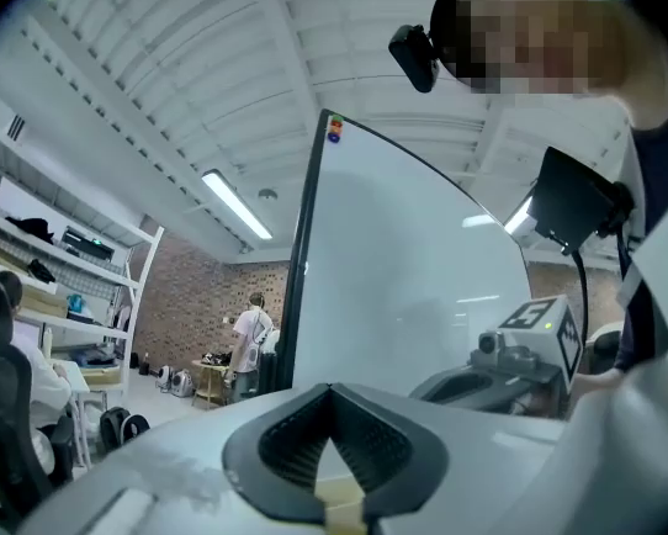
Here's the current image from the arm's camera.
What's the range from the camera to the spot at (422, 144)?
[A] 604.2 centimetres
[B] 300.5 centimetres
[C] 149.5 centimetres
[C]
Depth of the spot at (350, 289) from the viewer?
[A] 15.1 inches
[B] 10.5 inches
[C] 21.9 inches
[B]
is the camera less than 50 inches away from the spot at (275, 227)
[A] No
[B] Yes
[A]
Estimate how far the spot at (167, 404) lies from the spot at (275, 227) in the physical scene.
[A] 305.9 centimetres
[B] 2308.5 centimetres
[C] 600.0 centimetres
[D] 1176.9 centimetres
[A]
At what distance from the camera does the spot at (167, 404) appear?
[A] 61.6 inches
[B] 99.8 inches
[A]
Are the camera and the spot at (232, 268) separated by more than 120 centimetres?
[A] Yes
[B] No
[A]
